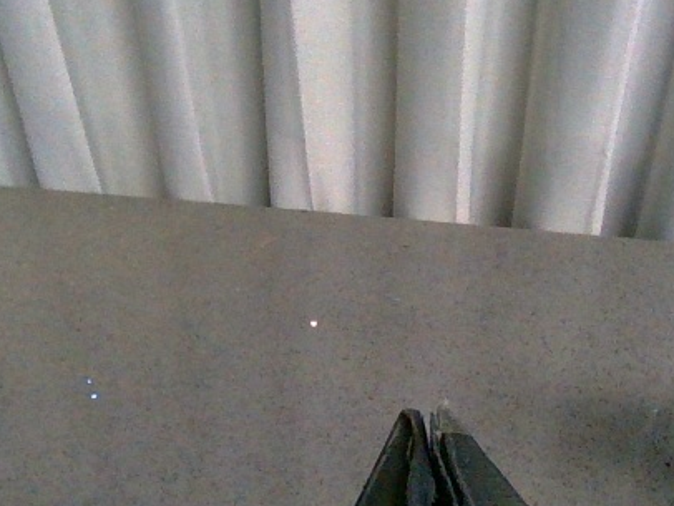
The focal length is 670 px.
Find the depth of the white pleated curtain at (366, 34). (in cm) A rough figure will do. 63
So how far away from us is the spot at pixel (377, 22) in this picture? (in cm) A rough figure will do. 62
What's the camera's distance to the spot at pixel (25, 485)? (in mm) 395
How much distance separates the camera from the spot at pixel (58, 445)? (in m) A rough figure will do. 0.42
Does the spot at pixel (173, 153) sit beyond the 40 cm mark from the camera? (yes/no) yes
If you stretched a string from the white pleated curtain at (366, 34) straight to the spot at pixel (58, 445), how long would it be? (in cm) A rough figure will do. 44
